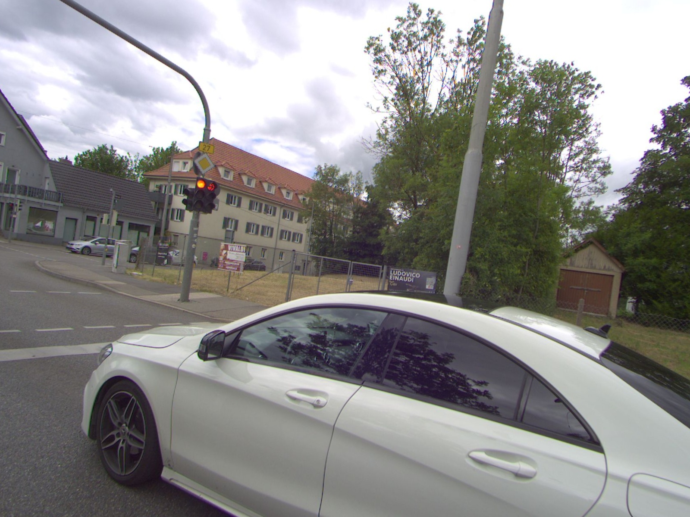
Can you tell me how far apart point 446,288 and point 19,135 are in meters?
42.2

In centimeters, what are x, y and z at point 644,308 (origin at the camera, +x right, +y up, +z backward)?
(1438, -231, -1998)

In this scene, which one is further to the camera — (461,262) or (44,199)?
(44,199)

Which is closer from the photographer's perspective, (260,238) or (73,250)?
(73,250)

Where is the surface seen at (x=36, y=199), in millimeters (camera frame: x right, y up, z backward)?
(-25090, 4599, -35501)

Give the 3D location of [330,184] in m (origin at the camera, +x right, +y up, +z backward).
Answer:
(-1.47, 7.52, -45.45)

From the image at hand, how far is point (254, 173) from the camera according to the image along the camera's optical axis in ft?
193

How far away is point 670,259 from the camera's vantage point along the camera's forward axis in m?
19.4

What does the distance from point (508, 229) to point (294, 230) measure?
5391cm

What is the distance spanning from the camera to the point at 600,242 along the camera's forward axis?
22177 mm

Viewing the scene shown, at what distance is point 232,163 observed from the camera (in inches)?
2200

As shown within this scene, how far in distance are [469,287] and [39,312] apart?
844cm

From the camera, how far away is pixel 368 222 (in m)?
45.7

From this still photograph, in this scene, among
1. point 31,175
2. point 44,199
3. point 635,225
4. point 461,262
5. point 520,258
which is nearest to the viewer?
point 461,262

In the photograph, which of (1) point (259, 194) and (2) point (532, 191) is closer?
(2) point (532, 191)

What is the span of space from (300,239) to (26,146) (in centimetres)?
3497

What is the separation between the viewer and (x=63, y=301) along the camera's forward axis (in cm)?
943

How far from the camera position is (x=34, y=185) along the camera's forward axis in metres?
39.2

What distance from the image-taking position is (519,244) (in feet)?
37.8

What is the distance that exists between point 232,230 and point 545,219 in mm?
42574

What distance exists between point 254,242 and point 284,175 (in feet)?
46.4

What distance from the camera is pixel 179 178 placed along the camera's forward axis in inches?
1971

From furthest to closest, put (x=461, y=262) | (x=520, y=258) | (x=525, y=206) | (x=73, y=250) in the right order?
(x=73, y=250) → (x=525, y=206) → (x=520, y=258) → (x=461, y=262)
